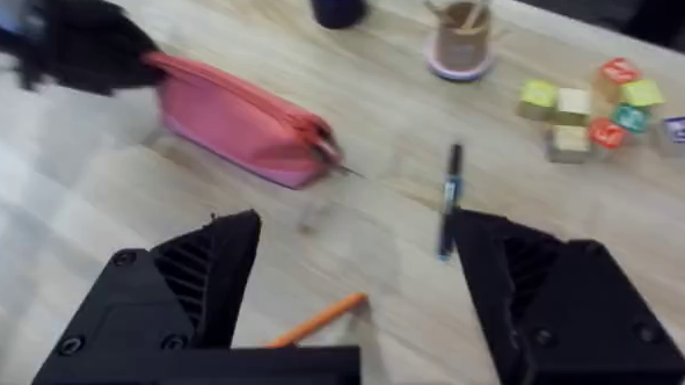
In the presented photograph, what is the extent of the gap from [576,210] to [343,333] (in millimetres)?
269

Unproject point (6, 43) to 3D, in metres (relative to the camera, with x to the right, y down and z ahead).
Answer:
(-0.299, -0.133, 0.384)

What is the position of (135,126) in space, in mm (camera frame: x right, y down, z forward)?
(-263, -83, 544)

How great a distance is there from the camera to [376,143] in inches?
19.34

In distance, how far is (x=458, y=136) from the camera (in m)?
0.482

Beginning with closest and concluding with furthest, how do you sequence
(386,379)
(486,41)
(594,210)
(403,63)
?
(386,379)
(594,210)
(486,41)
(403,63)

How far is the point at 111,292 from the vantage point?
0.128m

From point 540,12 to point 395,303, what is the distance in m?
0.414

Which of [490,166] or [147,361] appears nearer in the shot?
[147,361]

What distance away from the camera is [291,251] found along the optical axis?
45.6cm

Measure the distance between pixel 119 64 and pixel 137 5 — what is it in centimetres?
24.8

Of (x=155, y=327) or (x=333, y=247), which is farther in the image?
(x=333, y=247)

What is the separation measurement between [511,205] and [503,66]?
0.182 meters

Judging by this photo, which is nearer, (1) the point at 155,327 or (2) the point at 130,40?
(1) the point at 155,327

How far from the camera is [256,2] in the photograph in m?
0.598

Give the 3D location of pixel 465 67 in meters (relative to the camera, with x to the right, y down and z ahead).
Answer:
(0.144, -0.146, 0.491)

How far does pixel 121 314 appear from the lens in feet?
0.390

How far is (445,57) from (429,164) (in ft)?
0.424

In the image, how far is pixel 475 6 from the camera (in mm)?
464

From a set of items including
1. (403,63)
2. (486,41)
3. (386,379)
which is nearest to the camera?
(386,379)

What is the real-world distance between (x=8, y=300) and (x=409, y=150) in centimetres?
47.6

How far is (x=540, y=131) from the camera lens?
47.1cm

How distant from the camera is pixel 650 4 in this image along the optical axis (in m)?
1.187
